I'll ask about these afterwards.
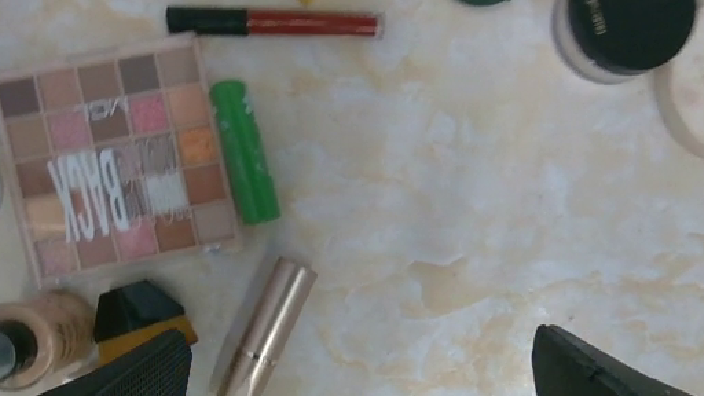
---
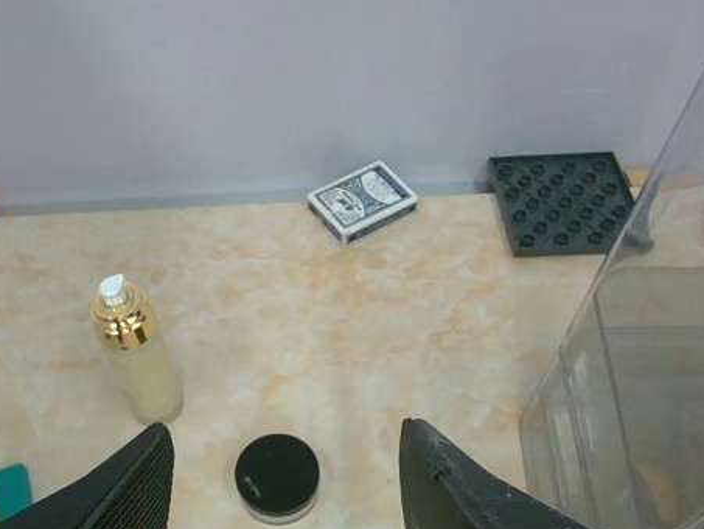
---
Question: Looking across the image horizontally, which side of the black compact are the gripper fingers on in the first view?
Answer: Left

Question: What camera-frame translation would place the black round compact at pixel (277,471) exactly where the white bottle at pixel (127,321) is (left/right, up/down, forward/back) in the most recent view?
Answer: 9.8 cm left / 10.8 cm up / 5.0 cm back

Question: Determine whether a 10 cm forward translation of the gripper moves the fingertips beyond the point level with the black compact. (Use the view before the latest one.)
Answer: No

